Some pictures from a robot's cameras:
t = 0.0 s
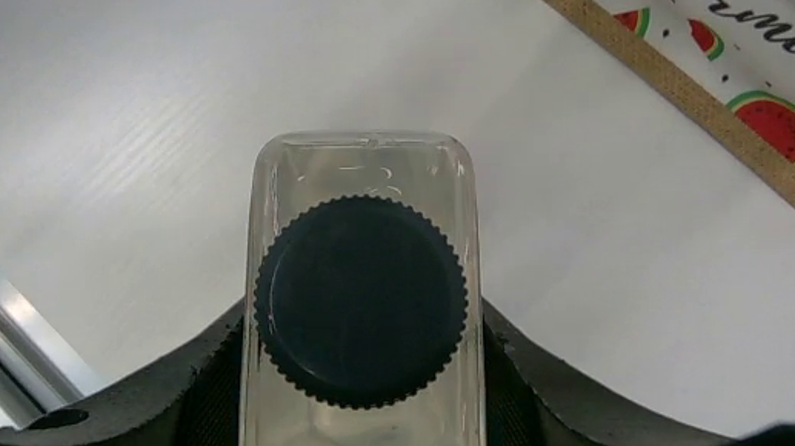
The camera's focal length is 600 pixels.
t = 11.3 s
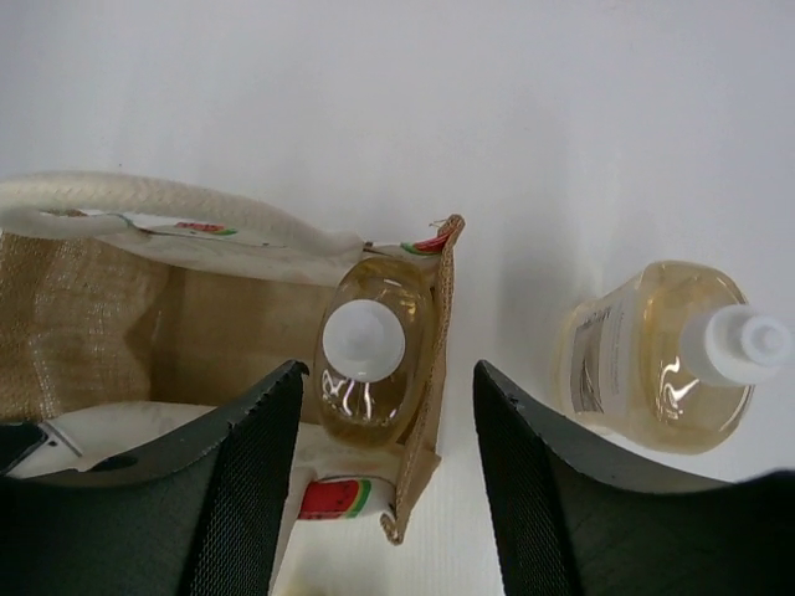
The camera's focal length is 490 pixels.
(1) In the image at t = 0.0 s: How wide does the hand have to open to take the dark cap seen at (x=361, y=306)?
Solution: Looks like 1.3 inches.
